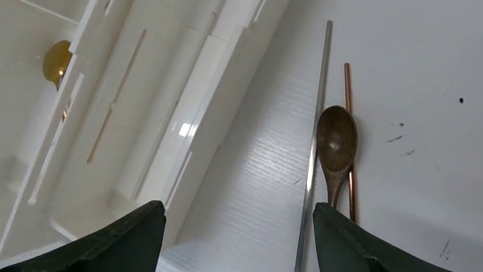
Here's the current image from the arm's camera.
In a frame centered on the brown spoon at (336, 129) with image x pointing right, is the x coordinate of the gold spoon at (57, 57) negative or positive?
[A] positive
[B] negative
B
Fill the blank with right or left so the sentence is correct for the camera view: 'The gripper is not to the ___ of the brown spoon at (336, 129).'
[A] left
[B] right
B
